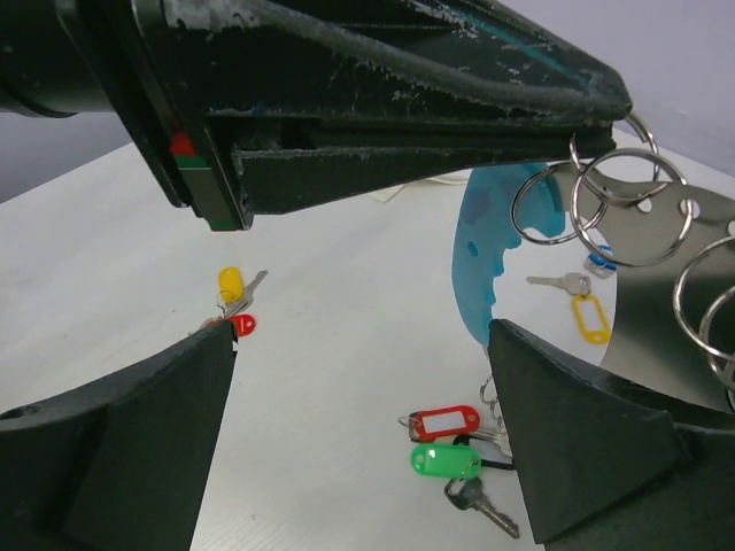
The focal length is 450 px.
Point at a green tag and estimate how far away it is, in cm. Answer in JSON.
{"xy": [432, 459], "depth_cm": 31.4}
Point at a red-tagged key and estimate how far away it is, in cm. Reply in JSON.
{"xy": [434, 424], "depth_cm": 32.8}
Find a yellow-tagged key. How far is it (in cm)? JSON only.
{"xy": [593, 335], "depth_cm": 36.4}
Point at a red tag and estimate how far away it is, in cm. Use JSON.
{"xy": [244, 321], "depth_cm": 41.5}
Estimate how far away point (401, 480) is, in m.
0.312
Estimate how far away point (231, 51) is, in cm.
6.9
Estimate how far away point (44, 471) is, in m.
0.060
